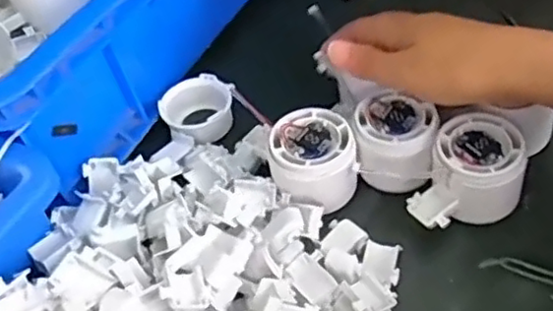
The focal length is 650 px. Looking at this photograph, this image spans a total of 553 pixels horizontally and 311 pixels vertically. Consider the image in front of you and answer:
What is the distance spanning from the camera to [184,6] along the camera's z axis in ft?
1.657

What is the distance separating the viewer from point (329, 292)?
1.290ft

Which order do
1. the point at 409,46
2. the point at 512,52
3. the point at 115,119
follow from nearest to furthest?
1. the point at 512,52
2. the point at 409,46
3. the point at 115,119

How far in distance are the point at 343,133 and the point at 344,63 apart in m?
0.047

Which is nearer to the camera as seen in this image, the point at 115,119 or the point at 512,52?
the point at 512,52

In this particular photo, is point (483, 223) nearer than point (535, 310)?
No

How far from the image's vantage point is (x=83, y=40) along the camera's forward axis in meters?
0.423

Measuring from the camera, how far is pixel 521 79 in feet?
1.229

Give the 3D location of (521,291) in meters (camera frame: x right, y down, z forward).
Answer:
(0.148, 0.083, 0.385)

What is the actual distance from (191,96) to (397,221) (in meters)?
0.193

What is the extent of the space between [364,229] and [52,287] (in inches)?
7.49

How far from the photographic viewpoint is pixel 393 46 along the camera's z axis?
42.0 cm

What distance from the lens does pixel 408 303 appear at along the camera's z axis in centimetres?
38.9

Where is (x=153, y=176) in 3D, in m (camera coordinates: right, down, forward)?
(-0.080, 0.014, 0.439)

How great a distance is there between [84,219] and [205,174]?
8.2cm

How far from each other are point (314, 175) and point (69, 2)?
0.758 feet

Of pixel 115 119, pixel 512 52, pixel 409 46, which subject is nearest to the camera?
pixel 512 52

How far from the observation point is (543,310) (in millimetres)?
376

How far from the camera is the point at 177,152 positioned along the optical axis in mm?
494

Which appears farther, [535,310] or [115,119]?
[115,119]

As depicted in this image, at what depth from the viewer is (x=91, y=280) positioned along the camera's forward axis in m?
0.368

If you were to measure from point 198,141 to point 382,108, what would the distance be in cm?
14.3

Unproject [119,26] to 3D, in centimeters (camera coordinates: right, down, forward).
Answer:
(-10.6, -8.8, 45.1)
